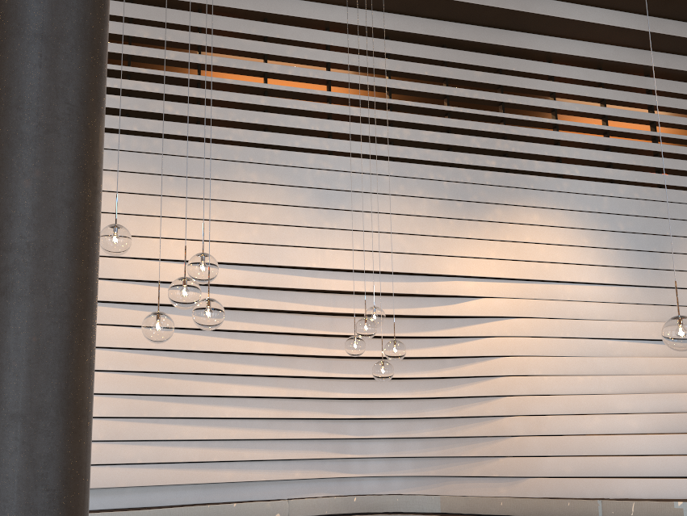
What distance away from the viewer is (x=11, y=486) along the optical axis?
186cm

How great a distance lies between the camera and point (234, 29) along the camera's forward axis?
6.55 meters

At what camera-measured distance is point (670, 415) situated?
20.3 ft

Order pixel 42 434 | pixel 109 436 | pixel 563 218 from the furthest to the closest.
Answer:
1. pixel 563 218
2. pixel 109 436
3. pixel 42 434

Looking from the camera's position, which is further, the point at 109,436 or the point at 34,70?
the point at 109,436

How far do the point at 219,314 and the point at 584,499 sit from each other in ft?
12.9

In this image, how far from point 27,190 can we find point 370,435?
4998 mm

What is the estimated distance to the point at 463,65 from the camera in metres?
7.24

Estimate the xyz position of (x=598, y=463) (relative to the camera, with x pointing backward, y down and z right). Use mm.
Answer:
(-6086, 1766, 2196)

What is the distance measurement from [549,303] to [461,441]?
153cm

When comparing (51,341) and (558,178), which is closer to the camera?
(51,341)

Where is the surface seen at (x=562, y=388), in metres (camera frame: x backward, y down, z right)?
(-6.46, 1.18, 1.98)

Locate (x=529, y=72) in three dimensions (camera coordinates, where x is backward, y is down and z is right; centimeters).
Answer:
(-742, -185, 187)

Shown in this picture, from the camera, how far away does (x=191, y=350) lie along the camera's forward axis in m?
5.81

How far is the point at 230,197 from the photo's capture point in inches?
238

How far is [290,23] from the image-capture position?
677 cm

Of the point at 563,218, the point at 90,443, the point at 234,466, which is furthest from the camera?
the point at 563,218

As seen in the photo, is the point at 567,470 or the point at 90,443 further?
the point at 567,470

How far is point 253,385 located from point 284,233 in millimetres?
1326

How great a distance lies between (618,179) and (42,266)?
21.3ft

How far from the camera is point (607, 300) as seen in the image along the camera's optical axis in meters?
6.97

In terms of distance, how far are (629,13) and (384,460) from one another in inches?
198

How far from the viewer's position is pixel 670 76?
797 centimetres
